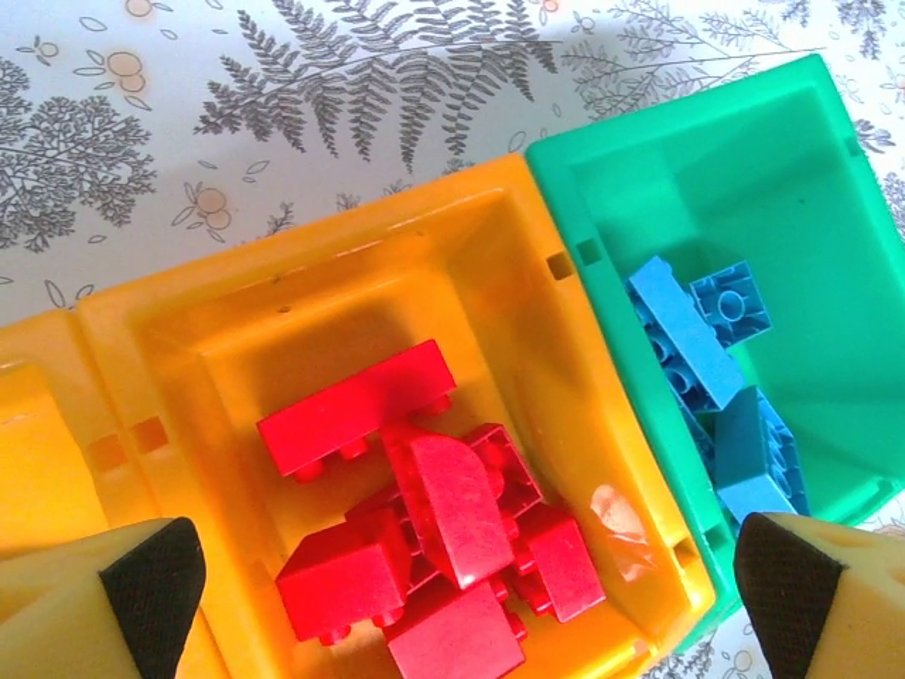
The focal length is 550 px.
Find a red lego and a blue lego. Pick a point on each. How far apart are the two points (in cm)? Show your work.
Red lego: at (331, 420), depth ≈ 17.6 cm
Blue lego: at (727, 296), depth ≈ 23.4 cm
Offset across the image ≈ 16.2 cm
Depth offset = 23.4 - 17.6 = 5.8 cm
Straight-line distance = √(offset across the image² + depth offset²) = √(16.2² + 5.8²) = 17.2 cm
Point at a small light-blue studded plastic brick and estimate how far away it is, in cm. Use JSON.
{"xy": [758, 467], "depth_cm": 19.0}
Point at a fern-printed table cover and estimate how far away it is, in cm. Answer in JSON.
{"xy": [177, 130], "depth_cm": 20.7}
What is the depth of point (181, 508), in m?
0.12
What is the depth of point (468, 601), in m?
0.18
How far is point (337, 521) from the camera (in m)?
0.20
